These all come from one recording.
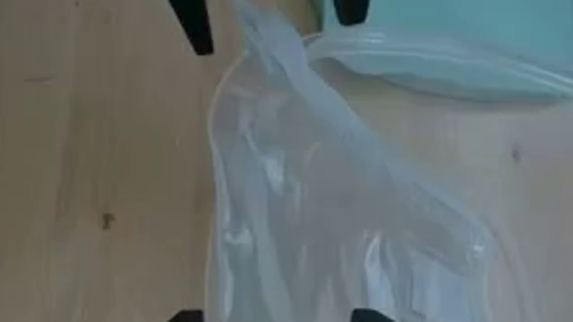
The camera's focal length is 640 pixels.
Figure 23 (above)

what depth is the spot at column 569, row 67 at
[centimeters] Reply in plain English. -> The distance from the camera to the spot at column 569, row 67 is 31.1 cm.
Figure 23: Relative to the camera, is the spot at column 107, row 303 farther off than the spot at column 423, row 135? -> no
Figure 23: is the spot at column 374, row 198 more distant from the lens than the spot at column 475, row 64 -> no
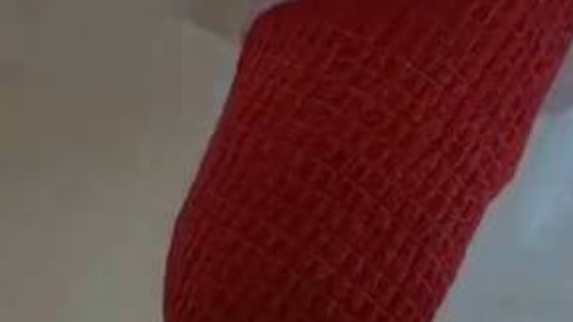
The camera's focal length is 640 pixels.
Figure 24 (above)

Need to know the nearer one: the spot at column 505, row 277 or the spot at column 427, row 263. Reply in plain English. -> In the depth comparison of the spot at column 505, row 277 and the spot at column 427, row 263, the closer one is the spot at column 427, row 263.
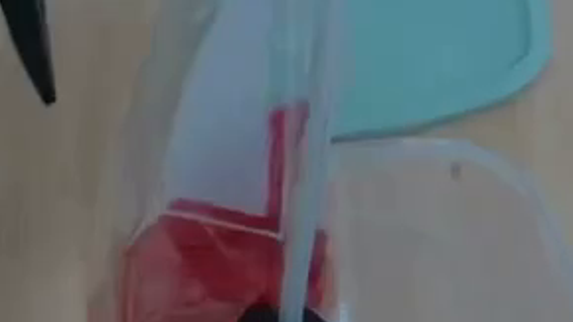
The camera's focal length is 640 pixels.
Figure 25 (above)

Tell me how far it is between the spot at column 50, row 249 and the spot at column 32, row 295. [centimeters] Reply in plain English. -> A string stretched from the spot at column 50, row 249 to the spot at column 32, row 295 would measure 2.4 cm.
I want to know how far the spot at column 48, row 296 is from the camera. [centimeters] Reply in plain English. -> Seen from the camera, the spot at column 48, row 296 lies at a depth of 29.4 cm.
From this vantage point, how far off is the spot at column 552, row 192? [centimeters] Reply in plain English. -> The spot at column 552, row 192 is at a depth of 32.3 cm.
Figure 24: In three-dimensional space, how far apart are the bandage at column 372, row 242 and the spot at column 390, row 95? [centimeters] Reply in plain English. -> The distance separating the bandage at column 372, row 242 and the spot at column 390, row 95 is roughly 1.6 cm.
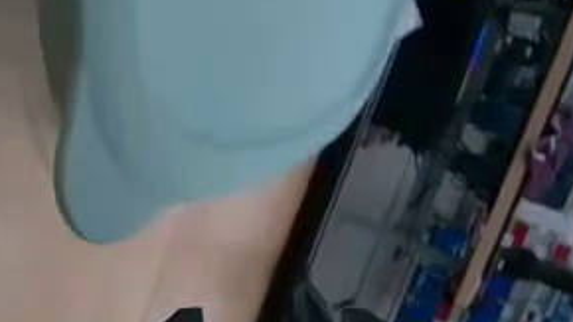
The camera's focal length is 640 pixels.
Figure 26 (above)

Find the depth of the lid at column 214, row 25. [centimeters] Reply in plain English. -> From the lens, the lid at column 214, row 25 is about 13.4 cm away.
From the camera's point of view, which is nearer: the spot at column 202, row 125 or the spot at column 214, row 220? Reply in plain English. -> In the depth comparison of the spot at column 202, row 125 and the spot at column 214, row 220, the closer one is the spot at column 202, row 125.
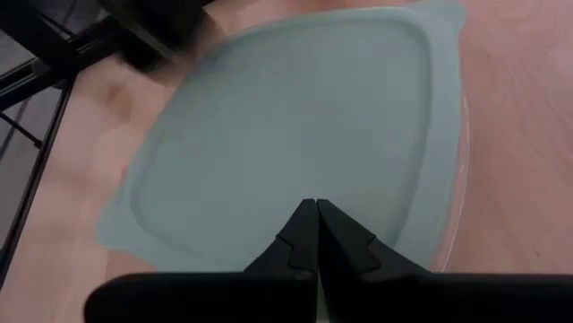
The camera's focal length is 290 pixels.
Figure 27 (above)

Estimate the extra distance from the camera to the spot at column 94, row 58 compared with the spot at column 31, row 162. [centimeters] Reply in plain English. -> Behind the spot at column 31, row 162, at a greater camera distance, sits the spot at column 94, row 58, by 7.6 cm.
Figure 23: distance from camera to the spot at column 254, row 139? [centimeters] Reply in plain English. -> The distance from the camera to the spot at column 254, row 139 is 22.8 cm.
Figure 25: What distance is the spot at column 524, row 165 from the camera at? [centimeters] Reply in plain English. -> The camera sees the spot at column 524, row 165 at a depth of 32.7 cm.
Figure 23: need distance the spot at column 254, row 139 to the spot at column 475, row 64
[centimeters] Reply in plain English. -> Between the spot at column 254, row 139 and the spot at column 475, row 64, the distance is 11.2 cm.
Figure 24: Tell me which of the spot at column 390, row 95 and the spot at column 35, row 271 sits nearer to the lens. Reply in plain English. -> Of the spot at column 390, row 95 and the spot at column 35, row 271, nearest the camera position is the spot at column 390, row 95.
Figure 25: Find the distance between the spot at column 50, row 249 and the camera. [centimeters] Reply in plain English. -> From the lens, the spot at column 50, row 249 is about 30.2 cm away.
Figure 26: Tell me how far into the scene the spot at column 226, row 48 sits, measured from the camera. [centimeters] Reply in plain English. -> Along the camera's viewing axis, the spot at column 226, row 48 is 13.9 cm out.
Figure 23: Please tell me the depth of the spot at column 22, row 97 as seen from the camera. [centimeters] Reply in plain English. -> Looking through the camera, the spot at column 22, row 97 is about 19.7 cm away.
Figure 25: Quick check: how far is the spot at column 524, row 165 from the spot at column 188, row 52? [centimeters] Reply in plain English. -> From the spot at column 524, row 165 to the spot at column 188, row 52 it is 17.7 cm.
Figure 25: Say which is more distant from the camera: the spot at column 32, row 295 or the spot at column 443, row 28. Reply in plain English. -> Between the spot at column 32, row 295 and the spot at column 443, row 28, the object deeper in the scene is the spot at column 443, row 28.
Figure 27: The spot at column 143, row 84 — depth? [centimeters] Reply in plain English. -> Relative to the camera, the spot at column 143, row 84 sits at a depth of 34.1 cm.
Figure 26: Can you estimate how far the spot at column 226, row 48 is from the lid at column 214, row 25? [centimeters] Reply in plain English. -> A straight line from the lid at column 214, row 25 to the spot at column 226, row 48 would be 0.7 cm long.
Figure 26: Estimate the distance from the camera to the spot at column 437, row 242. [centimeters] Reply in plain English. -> The distance between the lens and the spot at column 437, row 242 is 344.6 cm.
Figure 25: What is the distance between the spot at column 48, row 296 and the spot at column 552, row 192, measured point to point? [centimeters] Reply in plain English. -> Between the spot at column 48, row 296 and the spot at column 552, row 192, the distance is 24.9 cm.
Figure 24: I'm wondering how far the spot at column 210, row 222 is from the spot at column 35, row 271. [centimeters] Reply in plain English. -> A string stretched from the spot at column 35, row 271 to the spot at column 210, row 222 would measure 13.5 cm.
